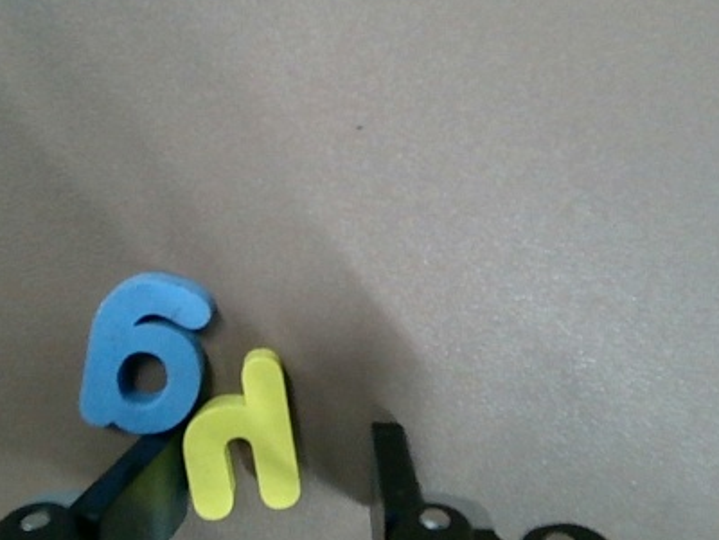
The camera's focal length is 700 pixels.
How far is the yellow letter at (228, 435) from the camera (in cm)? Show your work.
Real span: about 2.2 cm
Edges: (183, 443), (290, 426)
Span in pixels = sqrt((290 - 183)^2 + (443 - 426)^2) = 108 px
Depth = focal length * real span / span in pixels = 700 * 2.2 / 108 = 14.3 cm
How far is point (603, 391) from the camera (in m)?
0.154
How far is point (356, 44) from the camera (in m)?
0.141
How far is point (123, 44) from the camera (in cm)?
13.9
